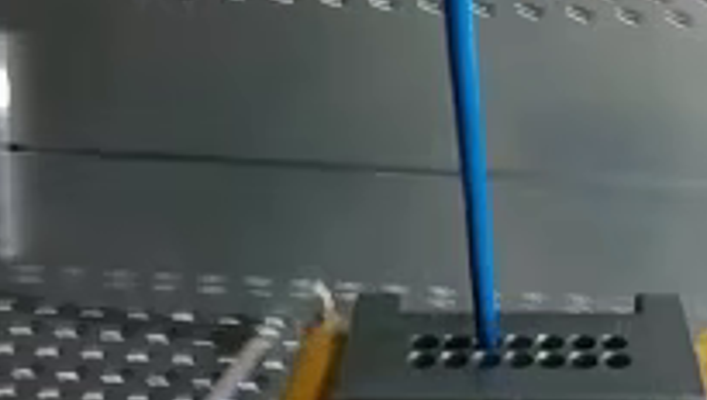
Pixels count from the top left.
Operator: the depth at the point at (277, 250), in inches?
Robot: Approx. 17.9 in
Operator: From where this photo was taken, how far away is the point at (84, 218), in inches?
Robot: Approx. 18.4 in
Operator: Find the distance between the point at (84, 218) and the point at (56, 46). In inches, please.
Robot: Approx. 2.9 in
Operator: What distance separates the point at (277, 250) from the point at (598, 281), in inches?
Robot: Approx. 5.4 in
